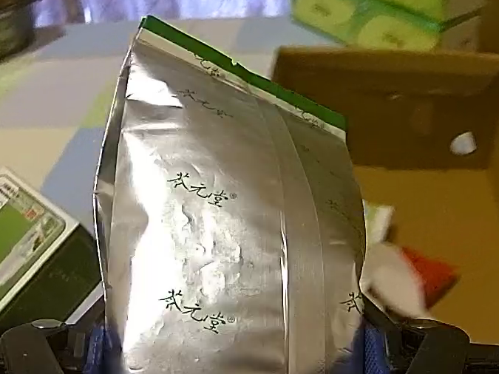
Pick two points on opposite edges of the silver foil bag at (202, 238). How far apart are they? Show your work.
Actual size ≈ 5.9 cm
Opposite edges: (99, 239), (364, 237)
Apparent size = √((364 - 99)² + (239 - 237)²) = 265 px
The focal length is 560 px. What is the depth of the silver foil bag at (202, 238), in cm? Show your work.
Depth = focal length · actual size / apparent size = 560 · 5.9 / 265 = 12.5 cm
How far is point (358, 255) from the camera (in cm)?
11.7
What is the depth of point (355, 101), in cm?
48.6
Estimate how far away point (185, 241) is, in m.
0.114
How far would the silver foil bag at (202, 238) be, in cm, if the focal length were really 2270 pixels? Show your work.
Depth = focal length · actual size / apparent size = 2270 · 5.9 / 265 = 50.5 cm
